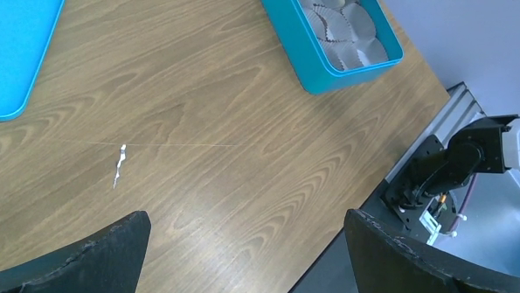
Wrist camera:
### If every pixel's x were replaced by width minus x, which side would the flat teal lid at 2,36 land on, right or left?
Options: right | left
right

### Should the gripper head right in the camera's view if it wants to get sideways closer to the flat teal lid at 2,36?
Options: yes | no
no

